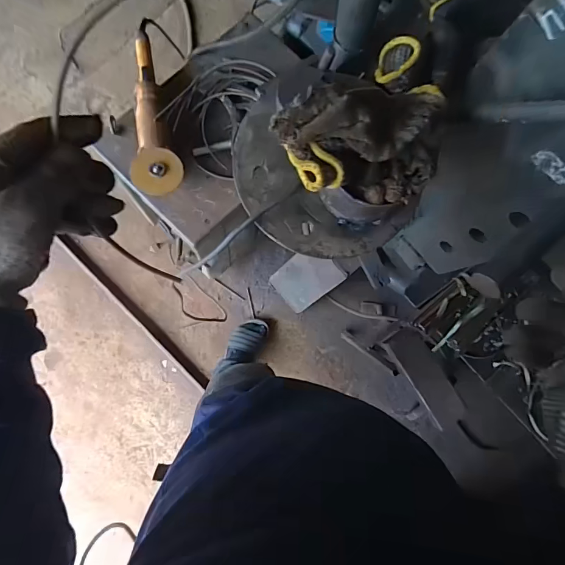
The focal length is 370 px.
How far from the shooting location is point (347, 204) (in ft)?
1.308

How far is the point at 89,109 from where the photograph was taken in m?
1.325

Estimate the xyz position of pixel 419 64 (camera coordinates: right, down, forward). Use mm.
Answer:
(190, -301, 510)

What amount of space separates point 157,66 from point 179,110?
0.735 m

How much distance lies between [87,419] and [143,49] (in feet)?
3.674

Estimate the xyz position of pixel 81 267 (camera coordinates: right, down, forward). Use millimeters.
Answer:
(-658, -49, 1208)

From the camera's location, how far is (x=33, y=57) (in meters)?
1.311

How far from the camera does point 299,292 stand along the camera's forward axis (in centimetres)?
116.5

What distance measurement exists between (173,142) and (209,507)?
2.152ft

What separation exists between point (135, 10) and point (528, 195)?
61.27 inches

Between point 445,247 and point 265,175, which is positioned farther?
point 445,247

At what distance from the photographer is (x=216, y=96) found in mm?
806

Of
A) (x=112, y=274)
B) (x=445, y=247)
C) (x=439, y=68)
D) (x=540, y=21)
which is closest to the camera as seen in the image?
(x=540, y=21)

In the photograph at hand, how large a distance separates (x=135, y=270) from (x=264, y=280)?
1.427 ft

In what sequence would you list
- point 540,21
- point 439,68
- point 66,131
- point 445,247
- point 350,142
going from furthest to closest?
point 445,247 > point 439,68 > point 540,21 > point 350,142 > point 66,131

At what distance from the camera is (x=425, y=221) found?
0.744 metres

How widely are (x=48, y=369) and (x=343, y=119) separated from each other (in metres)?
1.288

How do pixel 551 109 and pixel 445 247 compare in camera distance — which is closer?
pixel 551 109

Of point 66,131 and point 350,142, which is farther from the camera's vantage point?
point 350,142

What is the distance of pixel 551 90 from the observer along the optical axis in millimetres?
428

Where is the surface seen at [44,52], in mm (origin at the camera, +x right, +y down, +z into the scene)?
(-858, -831, 1329)

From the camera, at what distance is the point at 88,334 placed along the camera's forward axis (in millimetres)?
1227

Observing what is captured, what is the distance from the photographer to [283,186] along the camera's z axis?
1.504 feet
